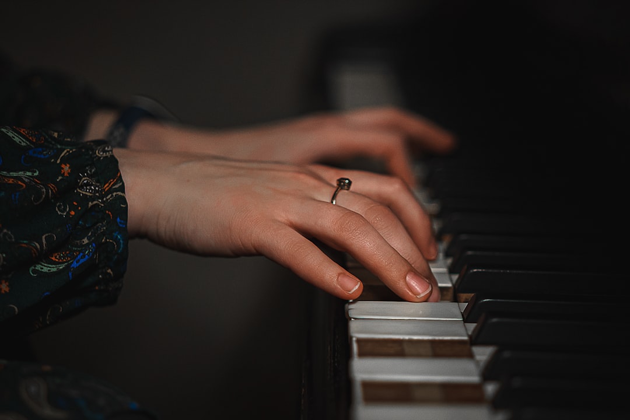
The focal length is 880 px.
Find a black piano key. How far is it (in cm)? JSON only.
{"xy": [540, 283], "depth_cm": 41.7}
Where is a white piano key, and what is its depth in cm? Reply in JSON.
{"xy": [416, 370], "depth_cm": 35.7}
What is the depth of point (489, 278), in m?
0.418
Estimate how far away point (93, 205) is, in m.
0.411
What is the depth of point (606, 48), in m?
0.534
